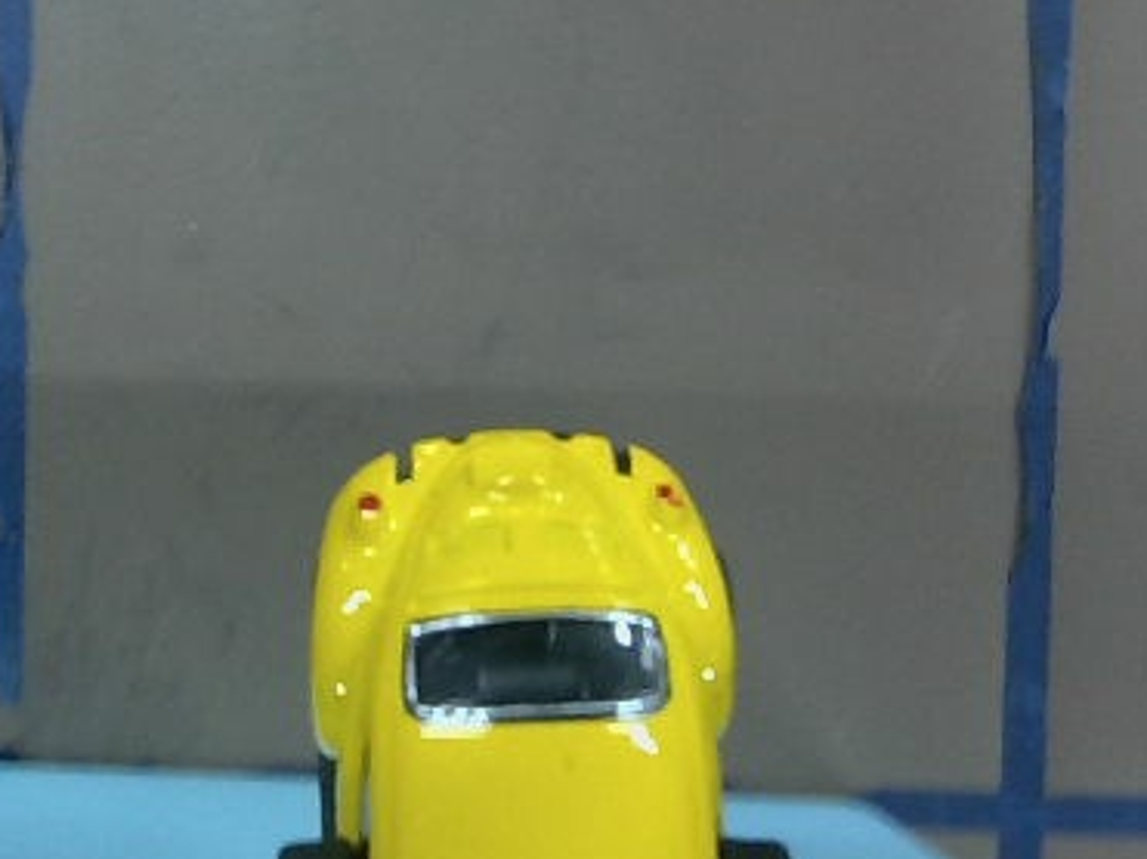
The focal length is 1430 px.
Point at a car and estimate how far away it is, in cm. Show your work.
Pixel: (520, 619)
Endpoints: (329, 791), (718, 791)
Size in the image = 718 - 329 = 389 px
Real size: about 4.2 cm
Distance from the camera = focal length * real size / size in the image = 1430 * 4.2 / 389 = 15.4 cm
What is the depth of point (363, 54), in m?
0.334
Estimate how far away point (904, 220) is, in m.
0.328
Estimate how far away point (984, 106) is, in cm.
32.6
